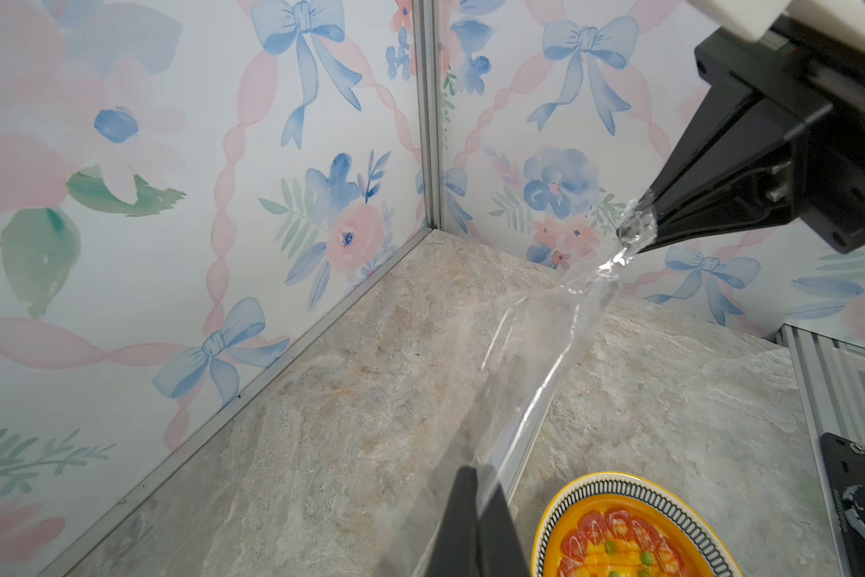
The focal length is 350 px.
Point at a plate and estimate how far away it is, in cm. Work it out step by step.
Pixel: (611, 517)
Edges: (538, 530), (711, 530)
Apparent size = 711 − 538 = 173 px
Real size ≈ 18.0 cm
Distance = focal length × real size / apparent size = 350 × 18.0 / 173 = 36.4 cm
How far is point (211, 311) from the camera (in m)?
0.448
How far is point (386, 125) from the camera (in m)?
0.650
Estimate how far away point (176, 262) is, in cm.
39.7
